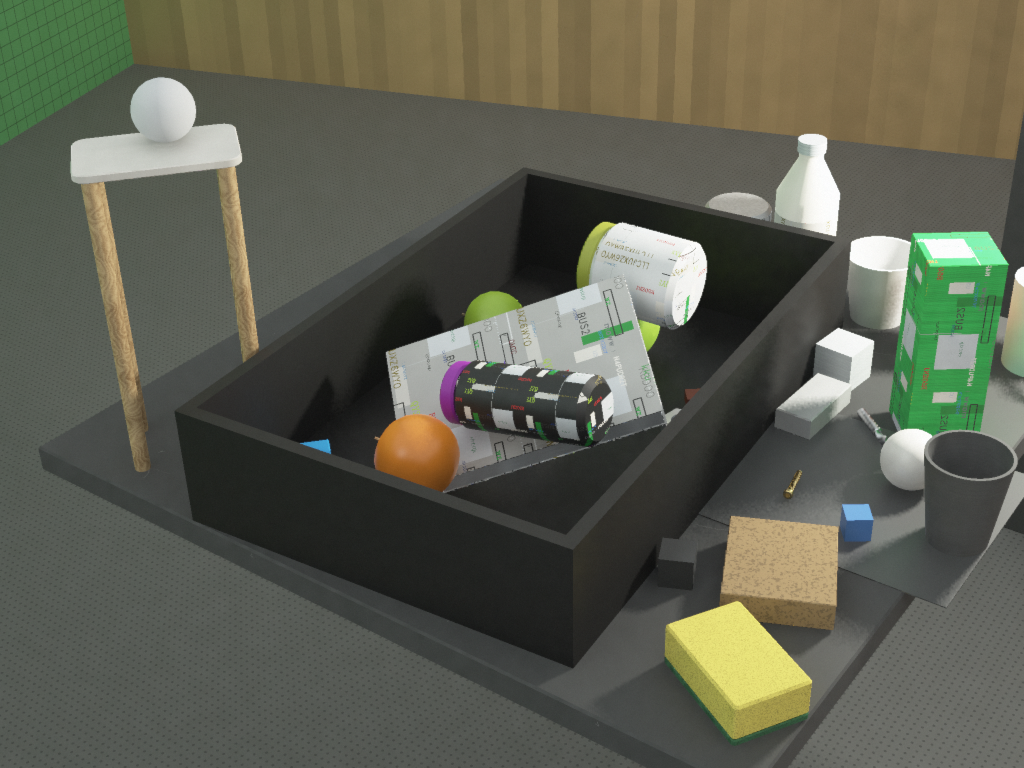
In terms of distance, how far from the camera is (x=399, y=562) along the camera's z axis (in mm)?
1243

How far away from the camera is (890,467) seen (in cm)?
136.1

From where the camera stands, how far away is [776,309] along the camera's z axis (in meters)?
1.438

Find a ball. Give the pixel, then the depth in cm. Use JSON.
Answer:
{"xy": [905, 459], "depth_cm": 135.0}

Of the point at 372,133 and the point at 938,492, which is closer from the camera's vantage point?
the point at 938,492

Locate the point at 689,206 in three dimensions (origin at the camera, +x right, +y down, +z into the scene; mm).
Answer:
(195, -195, 1639)

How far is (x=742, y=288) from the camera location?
1.645 meters

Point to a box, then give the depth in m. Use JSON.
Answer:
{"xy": [947, 331], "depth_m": 1.373}

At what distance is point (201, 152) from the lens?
131.3 cm

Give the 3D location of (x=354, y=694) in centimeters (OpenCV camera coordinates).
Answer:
(-25.4, 50.1, 240.5)

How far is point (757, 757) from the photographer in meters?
1.106

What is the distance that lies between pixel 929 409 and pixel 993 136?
9.706 feet

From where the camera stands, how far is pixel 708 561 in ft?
4.275

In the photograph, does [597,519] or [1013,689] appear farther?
[1013,689]

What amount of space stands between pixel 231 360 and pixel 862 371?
2.198 feet

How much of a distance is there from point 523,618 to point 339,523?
0.599ft

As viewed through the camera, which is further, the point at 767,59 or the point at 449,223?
the point at 767,59

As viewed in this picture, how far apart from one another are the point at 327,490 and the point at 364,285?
314mm

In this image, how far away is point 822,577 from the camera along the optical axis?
48.70 inches
